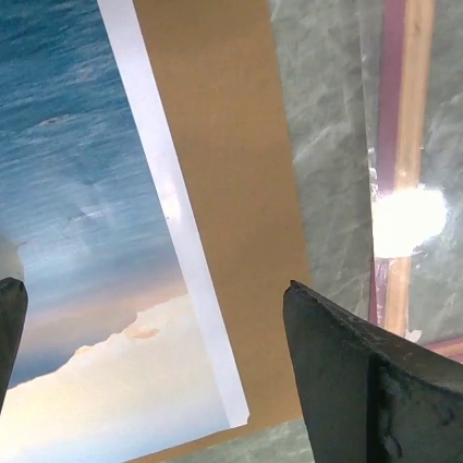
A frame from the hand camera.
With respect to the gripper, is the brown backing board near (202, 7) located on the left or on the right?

Right.

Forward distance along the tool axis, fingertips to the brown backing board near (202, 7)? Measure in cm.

15.2 cm.

